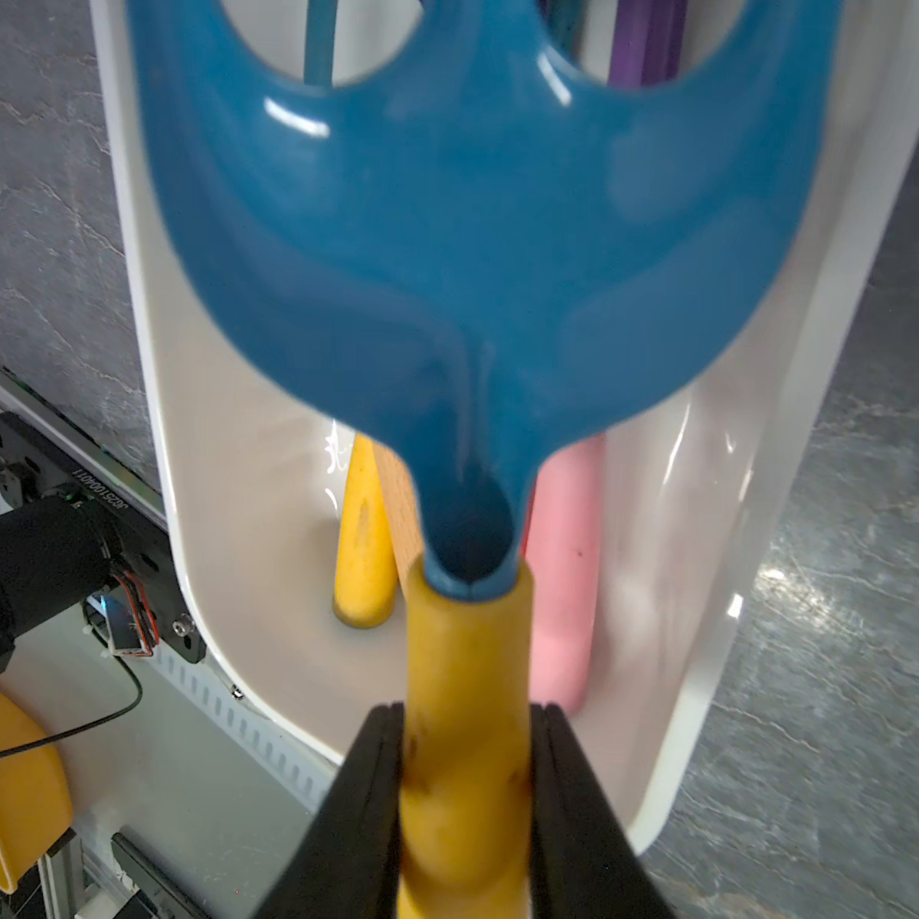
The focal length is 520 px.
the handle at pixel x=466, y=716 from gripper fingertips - 32 mm.
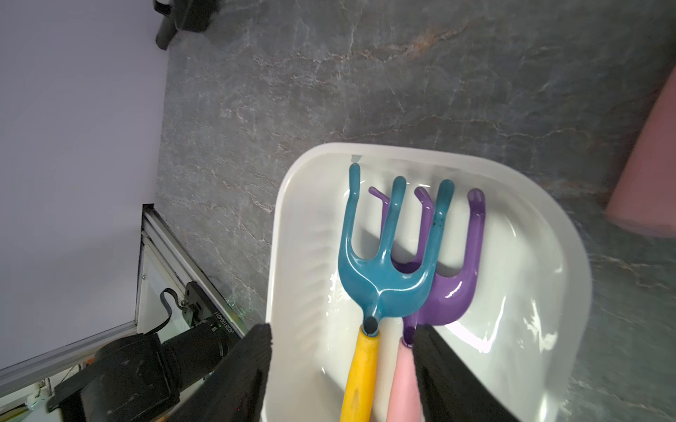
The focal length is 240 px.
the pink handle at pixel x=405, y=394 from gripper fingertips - 118 mm.
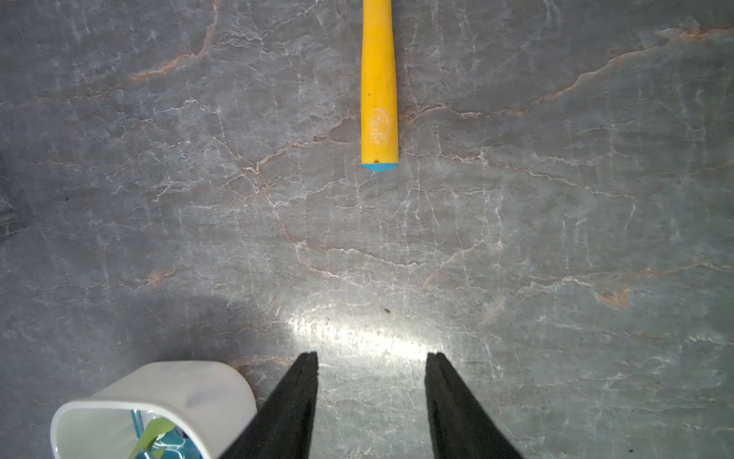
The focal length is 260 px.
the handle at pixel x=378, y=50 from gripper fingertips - 158 mm.
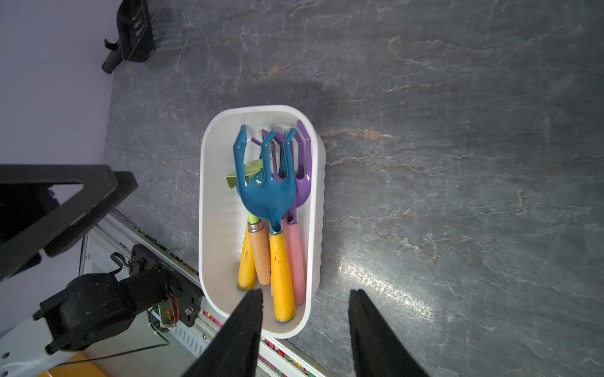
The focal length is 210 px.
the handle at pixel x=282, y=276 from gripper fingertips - 163 mm.
